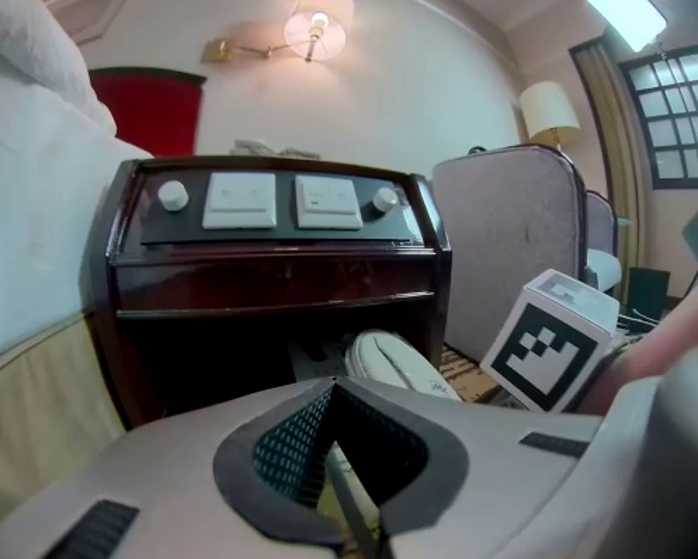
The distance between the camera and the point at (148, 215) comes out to 0.195 m.
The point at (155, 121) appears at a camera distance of 0.453 m.
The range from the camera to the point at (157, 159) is 0.209 m.
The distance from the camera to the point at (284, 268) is 0.246 m.
